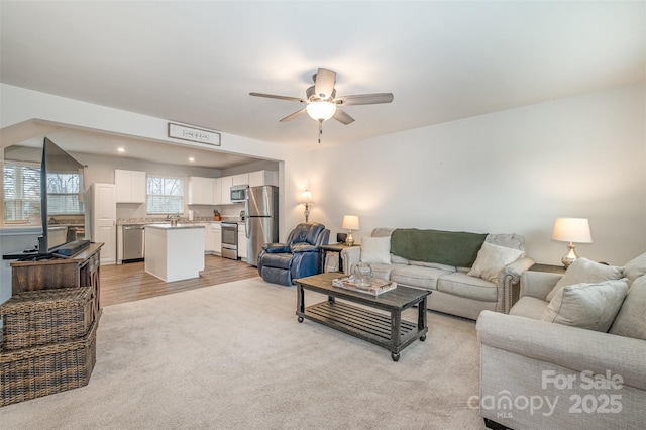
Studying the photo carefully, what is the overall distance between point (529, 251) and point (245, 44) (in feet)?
12.6

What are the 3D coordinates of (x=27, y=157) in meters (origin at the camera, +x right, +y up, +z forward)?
(-5.61, 1.08, 5.31)

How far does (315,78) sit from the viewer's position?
95.7 inches

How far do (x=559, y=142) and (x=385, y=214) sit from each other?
244 cm

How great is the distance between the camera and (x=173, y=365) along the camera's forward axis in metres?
2.15

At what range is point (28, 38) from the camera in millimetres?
2107

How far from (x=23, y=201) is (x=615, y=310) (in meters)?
7.62

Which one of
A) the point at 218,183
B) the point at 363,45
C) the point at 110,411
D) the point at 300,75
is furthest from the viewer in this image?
the point at 218,183

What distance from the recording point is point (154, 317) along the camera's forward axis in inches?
123

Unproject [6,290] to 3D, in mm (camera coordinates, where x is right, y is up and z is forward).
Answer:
(-3043, -723, 2686)

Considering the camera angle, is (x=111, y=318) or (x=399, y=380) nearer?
(x=399, y=380)

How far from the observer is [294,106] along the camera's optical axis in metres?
3.51

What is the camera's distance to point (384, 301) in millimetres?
2365

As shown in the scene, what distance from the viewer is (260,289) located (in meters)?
4.25

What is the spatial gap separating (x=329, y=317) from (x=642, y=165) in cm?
350

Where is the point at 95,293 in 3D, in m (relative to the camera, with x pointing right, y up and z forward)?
(-2.37, -0.81, 2.91)

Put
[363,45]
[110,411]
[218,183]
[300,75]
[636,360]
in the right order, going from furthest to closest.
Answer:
[218,183] → [300,75] → [363,45] → [110,411] → [636,360]

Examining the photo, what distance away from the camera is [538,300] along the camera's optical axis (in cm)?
235

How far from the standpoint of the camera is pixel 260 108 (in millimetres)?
3516

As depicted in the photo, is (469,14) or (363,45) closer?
(469,14)

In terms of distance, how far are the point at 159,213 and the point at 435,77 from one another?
719 cm

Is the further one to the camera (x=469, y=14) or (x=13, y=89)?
(x=13, y=89)

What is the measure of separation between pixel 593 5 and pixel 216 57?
268cm
